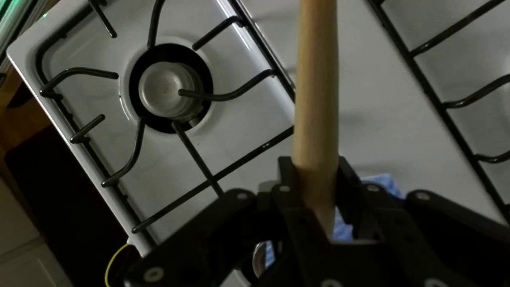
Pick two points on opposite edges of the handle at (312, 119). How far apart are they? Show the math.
Real span ≈ 2.2 cm
Endpoints: (295, 119), (338, 119)
Span in pixels = 338 − 295 = 43 px
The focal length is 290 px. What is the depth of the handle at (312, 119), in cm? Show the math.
Depth = focal length × real span ÷ span in pixels = 290 × 2.2 ÷ 43 = 14.8 cm
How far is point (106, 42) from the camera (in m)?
0.335
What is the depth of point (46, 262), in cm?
141.7
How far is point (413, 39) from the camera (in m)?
0.290
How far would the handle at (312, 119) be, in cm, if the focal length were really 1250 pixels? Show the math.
Depth = focal length × real span ÷ span in pixels = 1250 × 2.2 ÷ 43 = 64.0 cm
